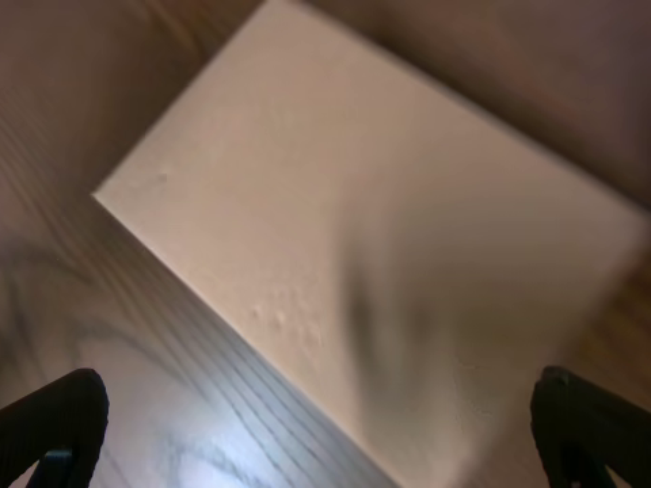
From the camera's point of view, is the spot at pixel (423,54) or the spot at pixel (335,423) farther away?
spot at pixel (423,54)
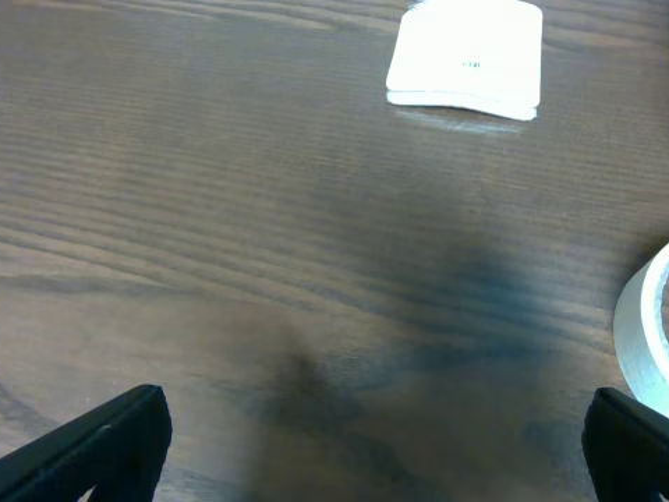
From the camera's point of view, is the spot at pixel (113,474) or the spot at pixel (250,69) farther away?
spot at pixel (250,69)
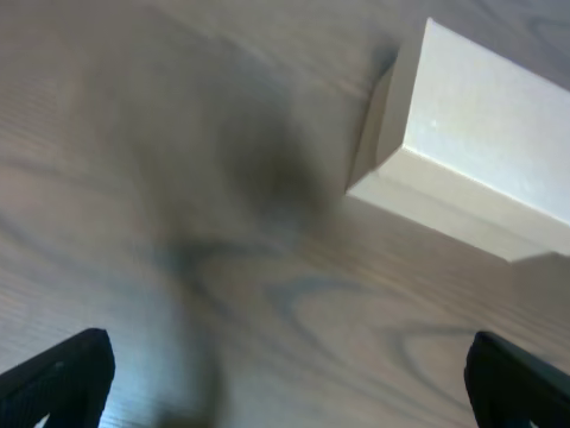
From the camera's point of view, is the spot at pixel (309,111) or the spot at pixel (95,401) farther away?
spot at pixel (309,111)
